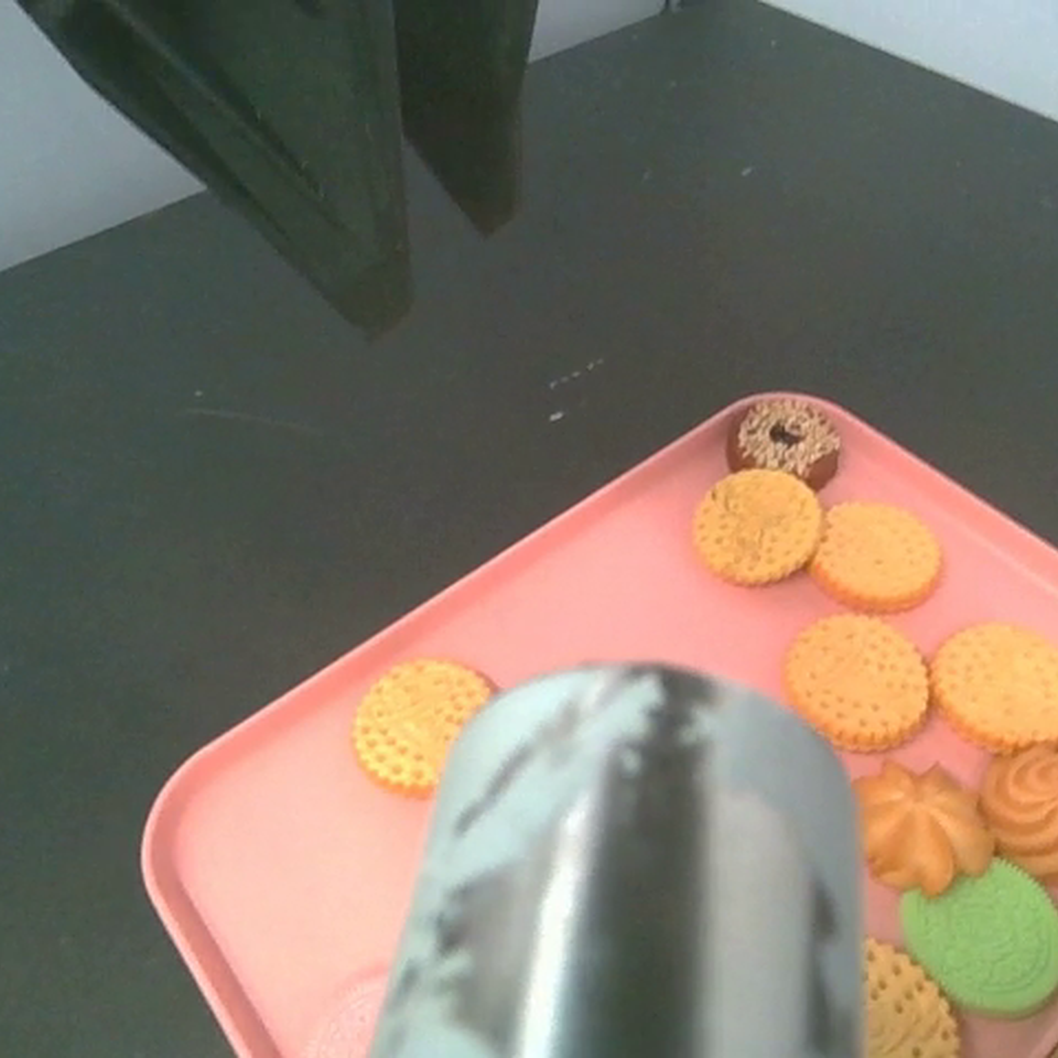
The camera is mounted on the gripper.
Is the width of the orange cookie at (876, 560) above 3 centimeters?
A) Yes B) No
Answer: A
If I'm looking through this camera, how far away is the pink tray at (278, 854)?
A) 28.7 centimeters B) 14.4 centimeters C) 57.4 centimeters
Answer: A
